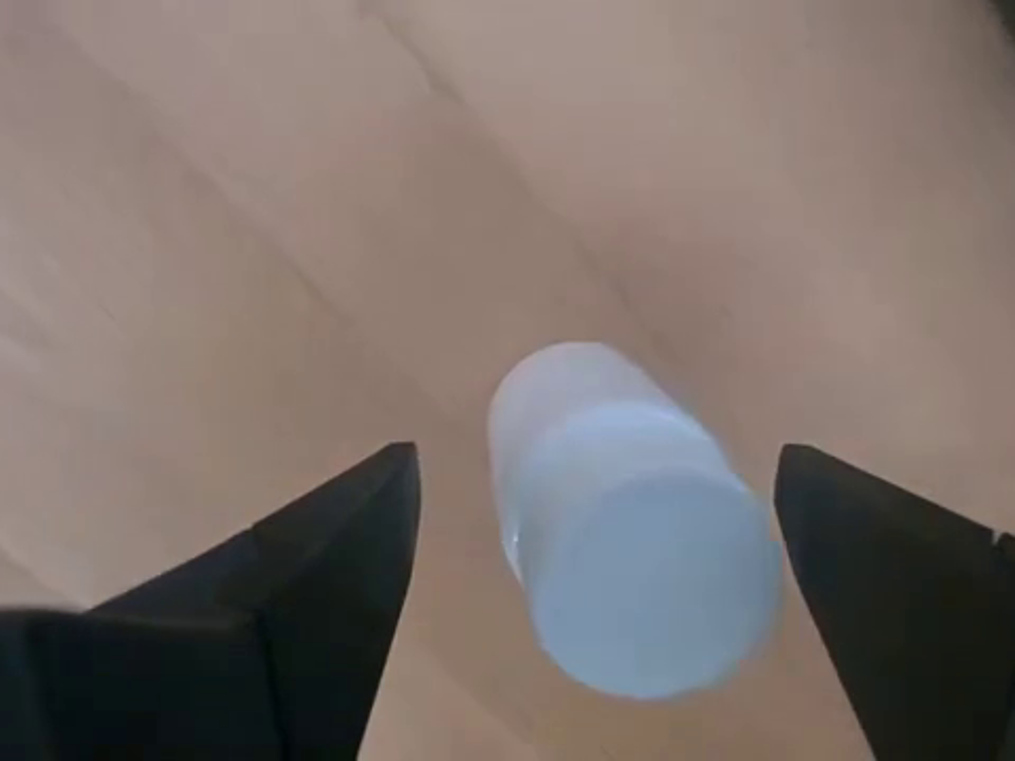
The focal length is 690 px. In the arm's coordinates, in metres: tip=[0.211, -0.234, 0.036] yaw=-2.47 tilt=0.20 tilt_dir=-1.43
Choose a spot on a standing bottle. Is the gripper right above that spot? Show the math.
Standing bottle: at (629, 531)
Going straight down, the gripper lands at: (600, 494)
Error right in the image ≈ 0.000 m
Error up in the image ≈ 0.001 m
Image right, in the arm's axes = (cos(yaw), sin(yaw)) = (cos(-2.47), sin(-2.47)) = (-0.783, -0.622)
Image up, in the arm's axes = (-sin(yaw), cos(yaw)) = (0.622, -0.783)
Move = error right · image right + error up · image up = 0.000 · (-0.783, -0.622) + 0.001 · (0.622, -0.783) = (0.001, -0.001) m
New position = tip + move = (0.211, -0.234) + (0.001, -0.001) = (0.212, -0.235) m
Length of the move = √(0.001² + (-0.001)²) = 0.001 m
Lined up (within 0.02 m)? 0.001 < 0.02, so yes
